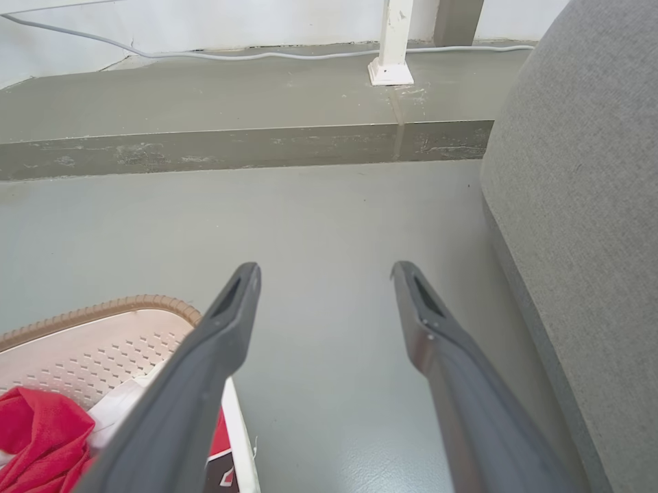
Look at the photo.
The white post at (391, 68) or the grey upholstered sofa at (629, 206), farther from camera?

The white post.

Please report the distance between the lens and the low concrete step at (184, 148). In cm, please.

53.8 cm.

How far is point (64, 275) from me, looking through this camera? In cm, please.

44.4 cm.

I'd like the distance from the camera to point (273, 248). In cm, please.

46.7 cm.

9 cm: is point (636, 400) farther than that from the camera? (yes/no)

Yes.

